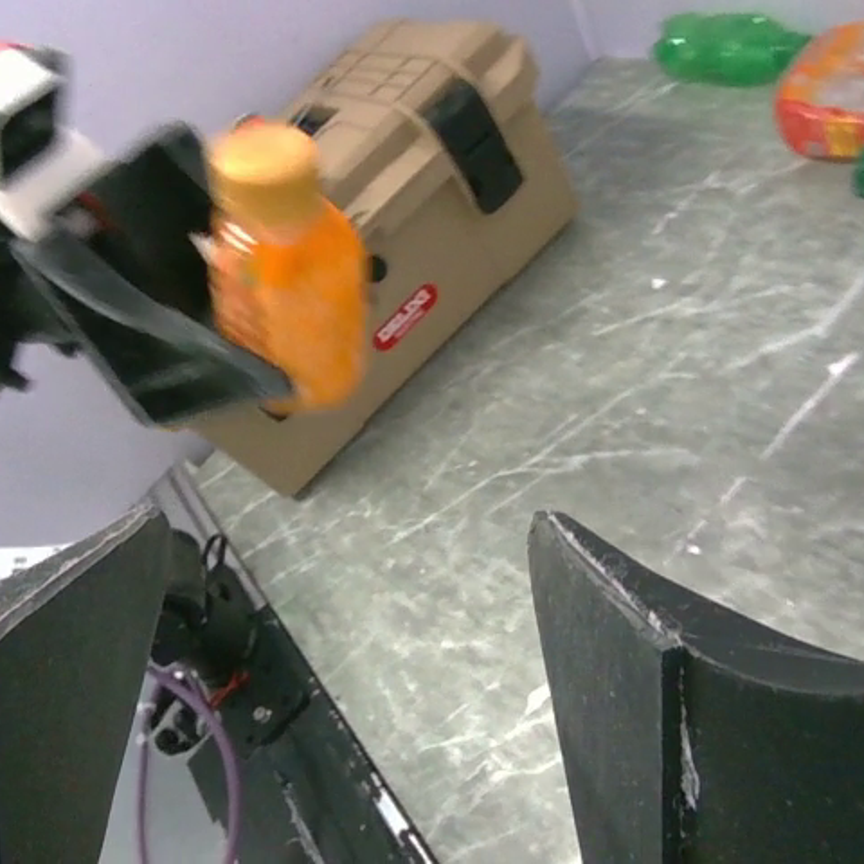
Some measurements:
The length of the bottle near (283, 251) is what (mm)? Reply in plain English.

I'd guess 118 mm.

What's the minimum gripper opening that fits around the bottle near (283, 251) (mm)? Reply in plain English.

About 64 mm.

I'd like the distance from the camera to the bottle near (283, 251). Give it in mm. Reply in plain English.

Depth: 296 mm.

